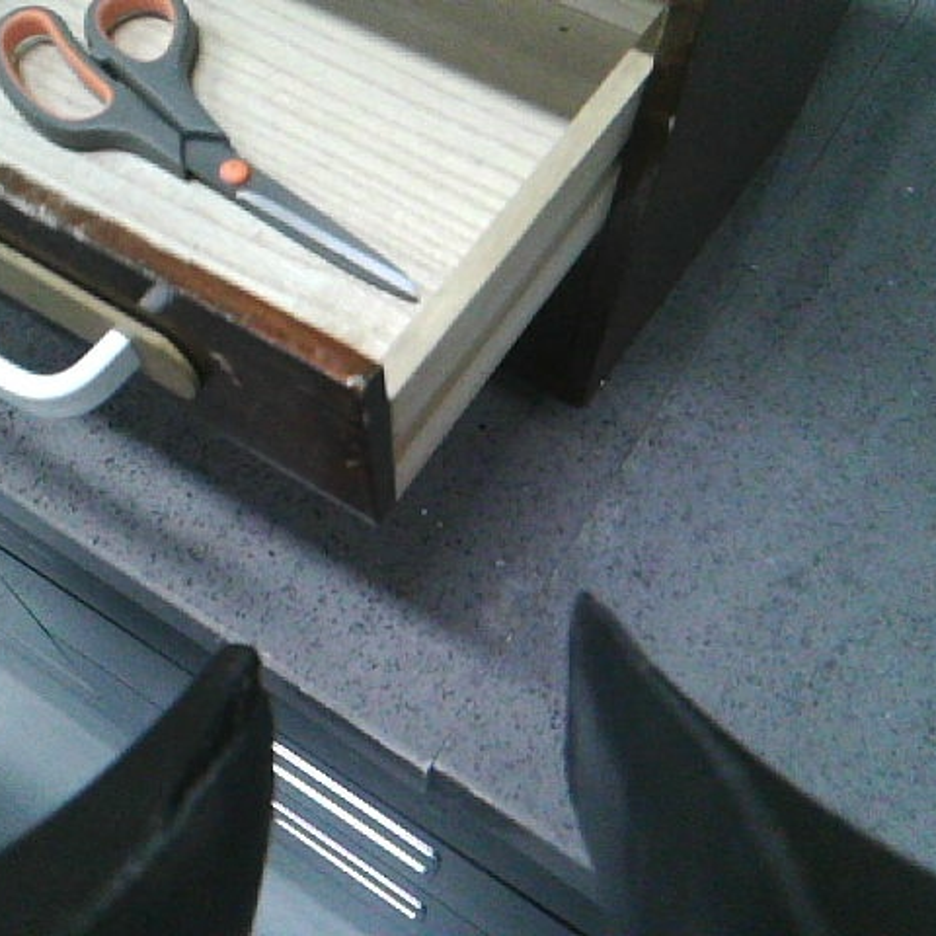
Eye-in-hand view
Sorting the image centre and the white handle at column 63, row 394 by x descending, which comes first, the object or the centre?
the centre

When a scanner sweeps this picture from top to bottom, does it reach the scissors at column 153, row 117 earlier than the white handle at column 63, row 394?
yes

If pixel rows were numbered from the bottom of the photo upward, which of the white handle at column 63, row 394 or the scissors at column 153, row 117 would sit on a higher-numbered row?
the scissors

